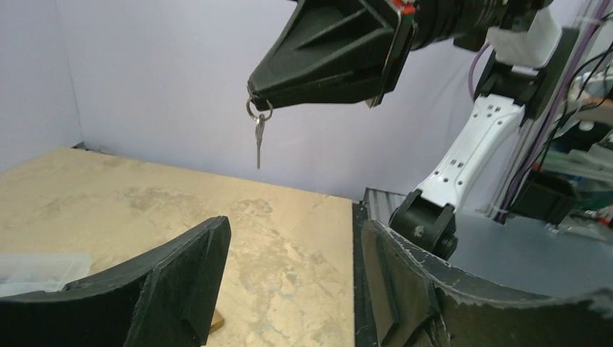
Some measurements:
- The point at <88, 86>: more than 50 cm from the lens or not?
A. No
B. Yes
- B
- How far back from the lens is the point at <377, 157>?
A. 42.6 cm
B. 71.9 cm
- B
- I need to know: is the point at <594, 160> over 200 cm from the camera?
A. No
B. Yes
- A
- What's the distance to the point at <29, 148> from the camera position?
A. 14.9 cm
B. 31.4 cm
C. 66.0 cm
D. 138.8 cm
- C
